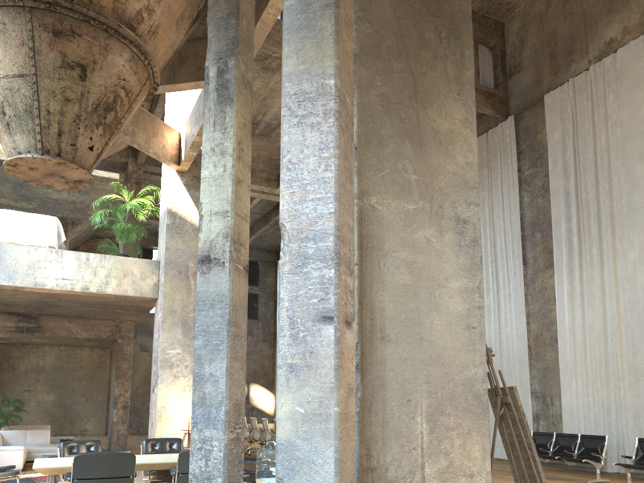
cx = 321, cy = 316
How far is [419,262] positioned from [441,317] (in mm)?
418

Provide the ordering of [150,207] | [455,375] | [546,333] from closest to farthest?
1. [455,375]
2. [150,207]
3. [546,333]

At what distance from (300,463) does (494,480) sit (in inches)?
342

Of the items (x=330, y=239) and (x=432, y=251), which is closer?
(x=330, y=239)

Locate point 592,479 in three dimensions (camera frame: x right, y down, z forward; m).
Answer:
(5.12, 3.09, 10.44)

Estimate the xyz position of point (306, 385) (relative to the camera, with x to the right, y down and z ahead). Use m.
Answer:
(-0.07, 0.34, 2.69)

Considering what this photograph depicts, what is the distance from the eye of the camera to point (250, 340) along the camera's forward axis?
28.1 m

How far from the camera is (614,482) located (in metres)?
10.0

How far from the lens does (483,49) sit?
587 inches

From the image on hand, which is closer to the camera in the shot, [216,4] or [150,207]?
[216,4]

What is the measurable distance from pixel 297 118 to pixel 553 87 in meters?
12.5

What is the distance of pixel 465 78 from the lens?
14.3ft

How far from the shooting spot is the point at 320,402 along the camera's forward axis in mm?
2654

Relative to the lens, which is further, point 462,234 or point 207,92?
point 207,92

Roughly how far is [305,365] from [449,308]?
5.40 ft

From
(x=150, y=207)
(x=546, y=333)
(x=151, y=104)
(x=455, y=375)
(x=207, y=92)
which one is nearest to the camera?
(x=455, y=375)

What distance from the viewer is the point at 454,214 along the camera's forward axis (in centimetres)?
412

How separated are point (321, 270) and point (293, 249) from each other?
19 centimetres

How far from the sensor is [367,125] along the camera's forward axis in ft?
12.8

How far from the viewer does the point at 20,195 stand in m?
12.9

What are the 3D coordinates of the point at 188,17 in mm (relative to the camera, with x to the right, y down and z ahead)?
(-1463, -3266, 6052)

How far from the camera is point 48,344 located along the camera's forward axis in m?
23.5

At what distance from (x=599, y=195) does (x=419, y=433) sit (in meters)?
10.1
